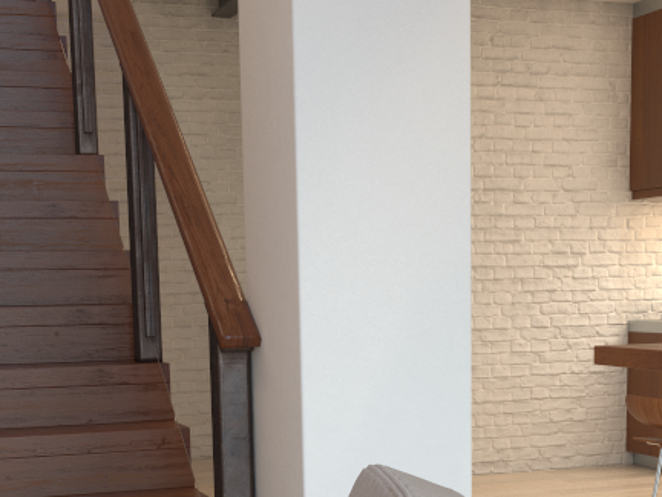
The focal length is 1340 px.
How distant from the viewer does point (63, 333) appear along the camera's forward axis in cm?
458

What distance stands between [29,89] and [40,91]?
0.14 ft

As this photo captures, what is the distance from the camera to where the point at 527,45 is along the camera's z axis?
823cm

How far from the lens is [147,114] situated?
4.27 m

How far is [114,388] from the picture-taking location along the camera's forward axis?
4.38m

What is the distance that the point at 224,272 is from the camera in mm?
3668

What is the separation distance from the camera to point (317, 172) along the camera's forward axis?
3206 millimetres

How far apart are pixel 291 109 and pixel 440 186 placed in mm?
404

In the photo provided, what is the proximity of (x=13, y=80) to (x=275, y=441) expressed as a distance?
2.92 m

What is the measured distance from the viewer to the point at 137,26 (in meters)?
4.71

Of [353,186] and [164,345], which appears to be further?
[164,345]

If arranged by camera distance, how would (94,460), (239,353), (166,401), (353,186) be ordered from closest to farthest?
(353,186), (239,353), (94,460), (166,401)

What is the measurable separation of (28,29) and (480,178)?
292 centimetres

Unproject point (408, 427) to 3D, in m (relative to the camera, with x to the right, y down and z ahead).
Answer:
(0.19, 0.43, 3.26)

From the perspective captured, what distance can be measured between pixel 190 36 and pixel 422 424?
20.5 ft

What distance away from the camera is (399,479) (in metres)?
1.16

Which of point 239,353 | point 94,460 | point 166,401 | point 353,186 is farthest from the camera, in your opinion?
point 166,401

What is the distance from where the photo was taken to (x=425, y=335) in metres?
3.29

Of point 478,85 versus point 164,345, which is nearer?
point 164,345

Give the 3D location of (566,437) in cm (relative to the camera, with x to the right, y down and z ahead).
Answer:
(147, 117, 826)

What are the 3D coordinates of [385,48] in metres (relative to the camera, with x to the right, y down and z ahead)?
(0.13, -0.46, 3.27)

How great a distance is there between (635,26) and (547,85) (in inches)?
26.6

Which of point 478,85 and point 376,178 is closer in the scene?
point 376,178
